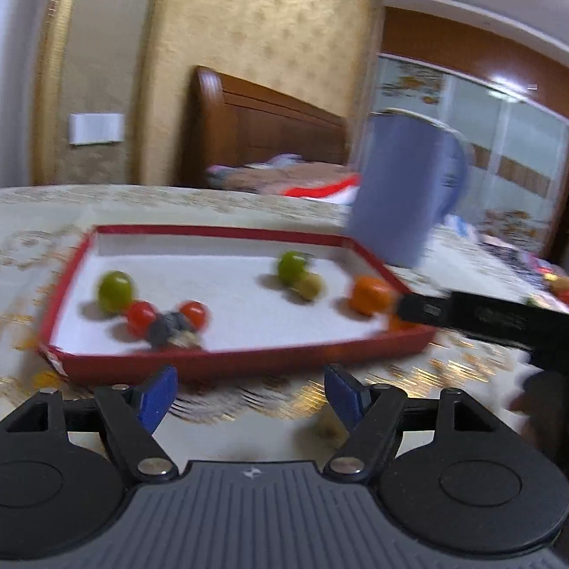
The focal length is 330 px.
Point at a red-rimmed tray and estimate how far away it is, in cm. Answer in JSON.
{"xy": [237, 357], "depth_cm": 20.2}
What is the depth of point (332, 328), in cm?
29.3
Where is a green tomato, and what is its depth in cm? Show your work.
Position in the image: (116, 291)
Endpoints: (115, 270), (115, 316)
Size in the image = 316 - 270 = 46 px
Actual size ≈ 3.6 cm
Depth = focal length × actual size / size in the image = 330 × 3.6 / 46 = 25.8 cm
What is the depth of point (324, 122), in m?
2.044
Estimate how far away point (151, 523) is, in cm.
4.3
